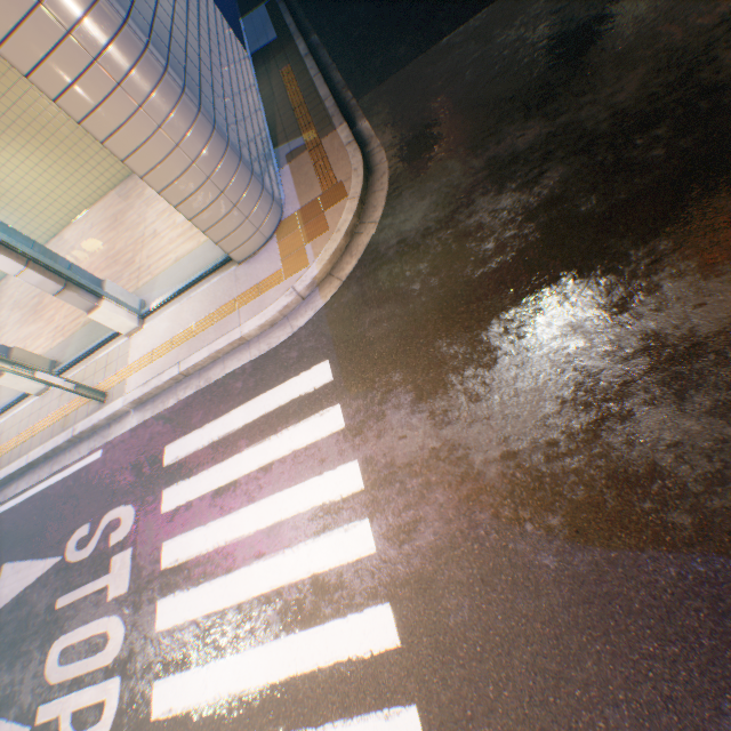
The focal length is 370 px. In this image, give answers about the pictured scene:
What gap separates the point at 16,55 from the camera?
155 inches

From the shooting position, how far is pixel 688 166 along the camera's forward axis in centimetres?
399

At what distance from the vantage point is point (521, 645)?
2971 millimetres

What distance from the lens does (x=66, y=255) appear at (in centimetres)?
1155

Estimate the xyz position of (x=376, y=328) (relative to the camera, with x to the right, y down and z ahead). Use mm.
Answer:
(149, -508, 5004)

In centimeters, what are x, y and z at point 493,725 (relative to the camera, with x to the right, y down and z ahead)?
(100, 281, 285)

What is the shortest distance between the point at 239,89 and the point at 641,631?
10.9m

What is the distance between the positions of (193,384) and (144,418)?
1.18m

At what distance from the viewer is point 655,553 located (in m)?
2.84

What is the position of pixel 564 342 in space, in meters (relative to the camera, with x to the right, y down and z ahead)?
(2.08, -0.24, 3.81)

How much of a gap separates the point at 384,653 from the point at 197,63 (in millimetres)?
8792

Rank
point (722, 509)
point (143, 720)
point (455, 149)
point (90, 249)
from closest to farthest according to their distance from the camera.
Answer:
point (722, 509), point (143, 720), point (455, 149), point (90, 249)

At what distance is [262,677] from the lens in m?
3.77

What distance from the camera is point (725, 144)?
3.91 meters

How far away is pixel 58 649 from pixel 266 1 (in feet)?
62.4

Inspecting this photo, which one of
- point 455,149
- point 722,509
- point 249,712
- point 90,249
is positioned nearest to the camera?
point 722,509

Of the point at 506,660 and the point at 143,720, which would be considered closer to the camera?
the point at 506,660

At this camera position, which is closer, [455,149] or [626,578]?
[626,578]

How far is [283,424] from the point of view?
5.04m

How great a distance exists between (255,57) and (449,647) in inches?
590

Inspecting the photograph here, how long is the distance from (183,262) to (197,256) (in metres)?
0.41

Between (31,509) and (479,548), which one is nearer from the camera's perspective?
(479,548)

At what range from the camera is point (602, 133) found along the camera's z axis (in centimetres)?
467
